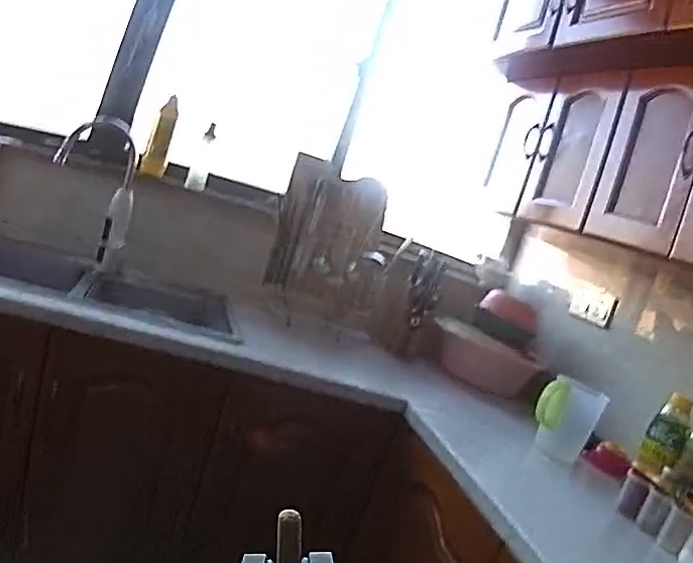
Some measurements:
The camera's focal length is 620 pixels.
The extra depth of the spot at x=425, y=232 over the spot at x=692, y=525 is 1.08 meters.
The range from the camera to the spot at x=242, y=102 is 1.75 meters.
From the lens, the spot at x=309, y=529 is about 1.23 meters away.
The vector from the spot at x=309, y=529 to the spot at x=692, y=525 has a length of 0.77 meters.
